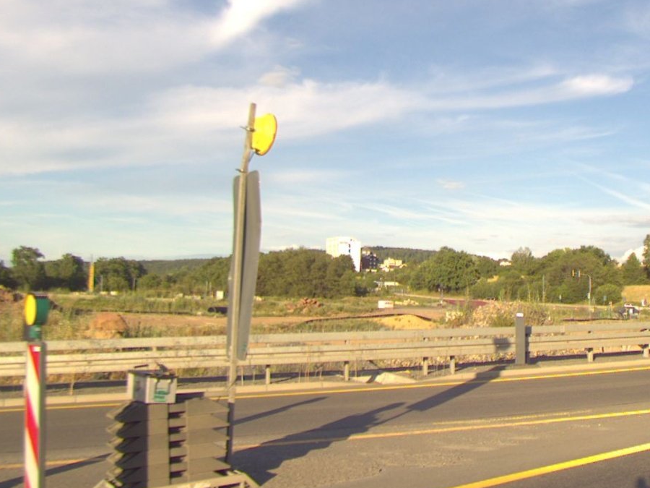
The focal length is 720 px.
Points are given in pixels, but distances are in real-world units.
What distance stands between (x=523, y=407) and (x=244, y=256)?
546 centimetres

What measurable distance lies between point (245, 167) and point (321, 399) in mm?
5795

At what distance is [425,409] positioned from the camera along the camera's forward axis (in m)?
9.70

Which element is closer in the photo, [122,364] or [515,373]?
[122,364]

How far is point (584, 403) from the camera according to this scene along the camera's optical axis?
384 inches

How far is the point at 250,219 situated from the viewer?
6183mm

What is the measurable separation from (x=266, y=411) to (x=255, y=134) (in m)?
4.88

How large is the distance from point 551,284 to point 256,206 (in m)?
18.9

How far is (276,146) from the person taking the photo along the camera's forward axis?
6.23 m

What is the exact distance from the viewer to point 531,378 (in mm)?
13215

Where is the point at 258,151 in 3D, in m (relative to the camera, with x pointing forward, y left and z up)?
(6.26, 0.54, 0.75)

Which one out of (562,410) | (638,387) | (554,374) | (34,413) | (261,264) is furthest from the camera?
(554,374)

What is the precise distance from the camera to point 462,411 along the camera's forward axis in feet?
31.0

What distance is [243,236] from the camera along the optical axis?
20.0ft

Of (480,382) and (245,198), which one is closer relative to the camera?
(245,198)

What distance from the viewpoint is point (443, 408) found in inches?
390

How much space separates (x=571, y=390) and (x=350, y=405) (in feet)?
12.7

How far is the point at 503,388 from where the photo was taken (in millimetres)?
11922

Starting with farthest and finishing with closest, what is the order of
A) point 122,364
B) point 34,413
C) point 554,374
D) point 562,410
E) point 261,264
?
point 554,374, point 122,364, point 34,413, point 562,410, point 261,264

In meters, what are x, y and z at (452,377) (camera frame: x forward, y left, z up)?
(13.69, -2.50, -2.50)

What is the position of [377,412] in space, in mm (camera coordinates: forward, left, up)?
(9649, -725, -2199)

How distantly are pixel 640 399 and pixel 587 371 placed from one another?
430cm

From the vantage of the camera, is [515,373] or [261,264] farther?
[515,373]
